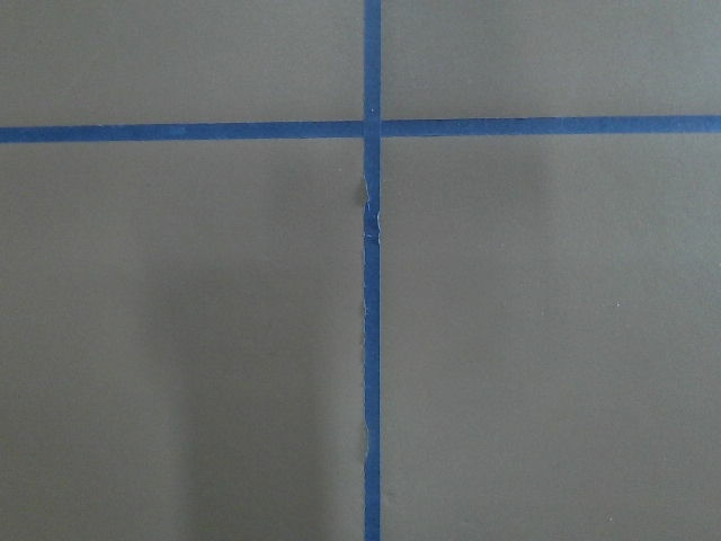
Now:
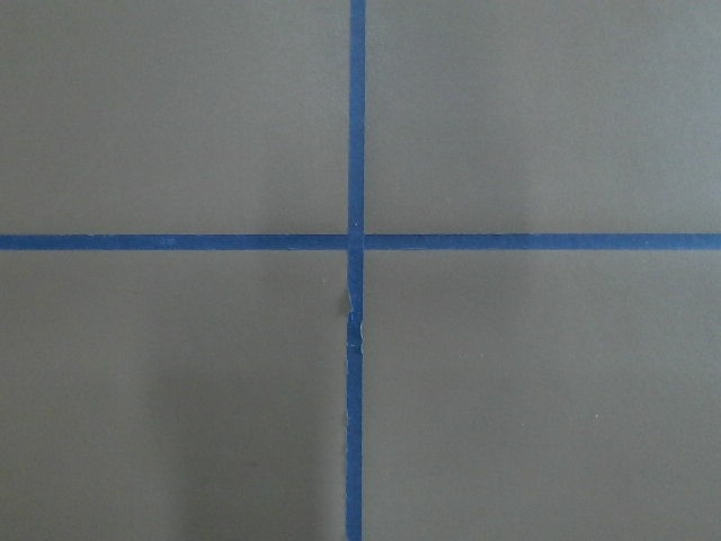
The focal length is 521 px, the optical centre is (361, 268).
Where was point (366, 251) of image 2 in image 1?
[383, 139]
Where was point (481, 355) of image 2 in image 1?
[501, 244]
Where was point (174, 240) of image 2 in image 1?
[184, 130]
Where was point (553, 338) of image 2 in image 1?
[576, 226]
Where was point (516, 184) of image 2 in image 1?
[542, 64]
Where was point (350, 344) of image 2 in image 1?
[368, 234]
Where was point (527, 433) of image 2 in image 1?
[547, 322]
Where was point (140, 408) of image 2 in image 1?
[158, 300]
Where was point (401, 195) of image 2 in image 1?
[420, 78]
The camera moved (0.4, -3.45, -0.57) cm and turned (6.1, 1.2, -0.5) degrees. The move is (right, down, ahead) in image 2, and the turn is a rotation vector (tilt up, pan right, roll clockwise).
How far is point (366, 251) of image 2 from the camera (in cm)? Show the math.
Match in image 1: (383, 139)
Lens distortion: small
Corrected for the turn = (383, 139) rotated by (-6.1, -1.2, 0.5) degrees = (373, 197)
Shift in y = 197 - 251 = -54 px
Pixels from centre = 197 - 268 = -71 px
Depth = (focal length * move down - pixels from centre * move ahead) / shift = (521 * (-3.45) - (-71) * (-0.57)) / (-54) = (-1797.45 - 40.47) / (-54) = -1837.92 / (-54) = 34.0 cm
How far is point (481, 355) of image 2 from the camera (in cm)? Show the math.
Match in image 1: (501, 244)
Lens distortion: small
Corrected for the turn = (501, 244) rotated by (-6.1, -1.2, 0.5) degrees = (489, 301)
Shift in y = 301 - 355 = -54 px
Pixels from centre = 301 - 268 = 33 px
Depth = (focal length * move down - pixels from centre * move ahead) / shift = (521 * (-3.45) - 33 * (-0.57)) / (-54) = (-1797.45 - (-18.81)) / (-54) = -1778.64 / (-54) = 32.9 cm
